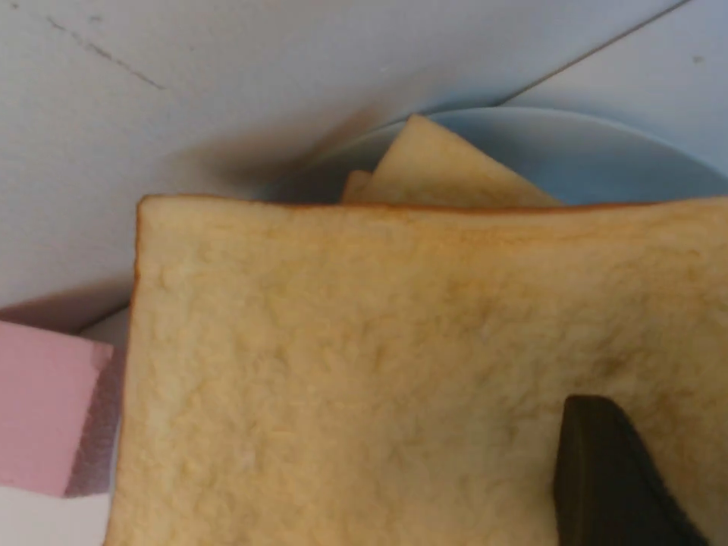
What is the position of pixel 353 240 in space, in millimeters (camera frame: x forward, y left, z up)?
(117, 2, 6)

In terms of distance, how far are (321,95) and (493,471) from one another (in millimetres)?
93

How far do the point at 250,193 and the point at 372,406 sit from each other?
0.286ft

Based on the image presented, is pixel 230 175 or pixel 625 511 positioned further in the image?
pixel 230 175

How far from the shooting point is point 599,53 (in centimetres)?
20.0

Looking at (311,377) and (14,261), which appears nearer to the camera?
(311,377)

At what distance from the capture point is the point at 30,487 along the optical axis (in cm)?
15.4

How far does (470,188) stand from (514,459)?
0.063 meters

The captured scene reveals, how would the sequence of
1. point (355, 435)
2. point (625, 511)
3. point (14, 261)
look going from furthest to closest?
point (14, 261), point (355, 435), point (625, 511)

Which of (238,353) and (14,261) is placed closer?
(238,353)

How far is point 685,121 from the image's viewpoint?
0.192 m

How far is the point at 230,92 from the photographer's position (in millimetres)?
141

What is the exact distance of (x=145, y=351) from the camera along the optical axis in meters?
0.121

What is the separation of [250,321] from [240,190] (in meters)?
0.068

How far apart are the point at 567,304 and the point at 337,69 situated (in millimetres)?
76

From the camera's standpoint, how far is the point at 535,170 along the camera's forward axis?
0.191 m

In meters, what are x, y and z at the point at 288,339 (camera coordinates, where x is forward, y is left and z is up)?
(0.116, 0.013, -0.011)

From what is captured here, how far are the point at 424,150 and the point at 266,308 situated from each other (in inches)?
2.22

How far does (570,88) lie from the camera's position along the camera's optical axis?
0.198 metres

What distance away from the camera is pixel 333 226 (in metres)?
0.119

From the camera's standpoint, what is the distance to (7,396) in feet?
0.525

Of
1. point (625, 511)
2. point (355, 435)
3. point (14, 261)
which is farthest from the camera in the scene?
point (14, 261)

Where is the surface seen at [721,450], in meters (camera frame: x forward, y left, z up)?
(0.101, -0.055, -0.027)
